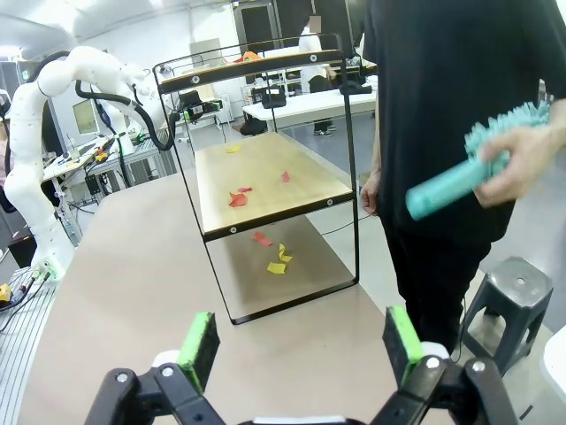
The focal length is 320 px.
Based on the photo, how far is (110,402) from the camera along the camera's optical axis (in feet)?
0.25

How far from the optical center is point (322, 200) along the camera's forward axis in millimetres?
377

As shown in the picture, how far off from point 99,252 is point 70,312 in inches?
9.15

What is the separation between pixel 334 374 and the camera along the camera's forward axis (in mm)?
341

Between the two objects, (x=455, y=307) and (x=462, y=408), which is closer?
(x=462, y=408)

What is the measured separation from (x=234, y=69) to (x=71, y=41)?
4.85 m

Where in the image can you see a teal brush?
(455, 177)

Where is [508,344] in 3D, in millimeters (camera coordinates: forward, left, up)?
(918, -881, -463)

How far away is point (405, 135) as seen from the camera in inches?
21.08

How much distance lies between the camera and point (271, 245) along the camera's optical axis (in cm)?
61.4

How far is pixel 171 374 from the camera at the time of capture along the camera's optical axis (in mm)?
93

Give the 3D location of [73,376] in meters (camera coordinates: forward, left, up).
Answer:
(0.410, 0.323, -0.251)

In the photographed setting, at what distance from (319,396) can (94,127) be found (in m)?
3.05

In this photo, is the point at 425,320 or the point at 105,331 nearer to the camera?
the point at 105,331

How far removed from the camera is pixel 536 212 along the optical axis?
1.61 metres

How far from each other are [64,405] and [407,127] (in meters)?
0.73

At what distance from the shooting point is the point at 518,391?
0.87 meters

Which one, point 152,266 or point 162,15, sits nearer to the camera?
point 152,266
